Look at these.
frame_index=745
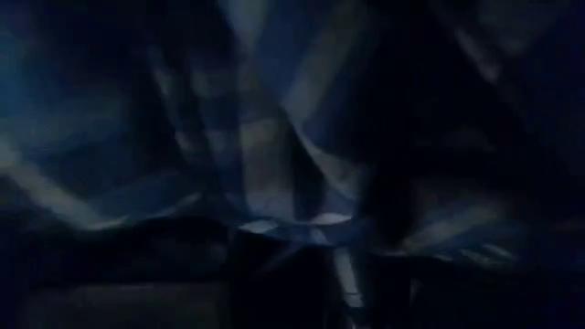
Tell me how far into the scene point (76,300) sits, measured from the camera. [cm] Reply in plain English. It's roughly 3.6 cm from the lens.
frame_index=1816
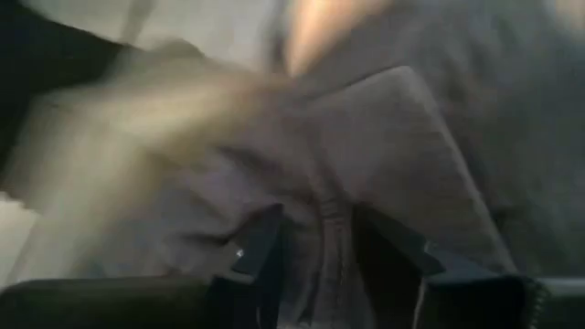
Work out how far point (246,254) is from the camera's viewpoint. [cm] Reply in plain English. That's 6.8 cm.
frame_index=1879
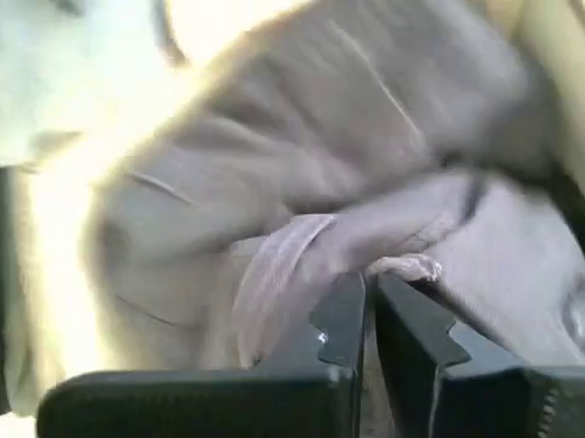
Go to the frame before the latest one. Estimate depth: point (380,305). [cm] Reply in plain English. 8.1 cm or so.
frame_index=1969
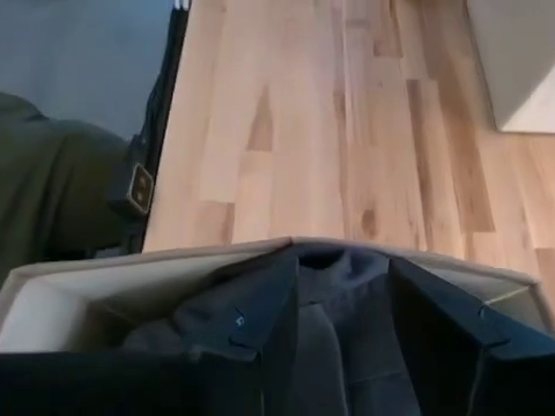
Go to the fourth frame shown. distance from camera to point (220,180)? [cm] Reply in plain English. About 46.0 cm.
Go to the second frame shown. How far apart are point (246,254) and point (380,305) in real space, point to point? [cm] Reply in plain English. I get 4.2 cm.
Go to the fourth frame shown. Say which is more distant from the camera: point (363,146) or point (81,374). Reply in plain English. Point (363,146) is the farther one.
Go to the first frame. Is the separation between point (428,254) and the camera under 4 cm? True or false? False.
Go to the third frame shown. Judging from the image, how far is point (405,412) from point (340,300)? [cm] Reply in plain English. Close to 2.5 cm.
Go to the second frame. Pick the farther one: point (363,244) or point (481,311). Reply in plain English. It would be point (363,244).
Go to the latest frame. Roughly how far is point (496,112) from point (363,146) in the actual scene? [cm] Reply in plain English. Somewhere around 18.5 cm.
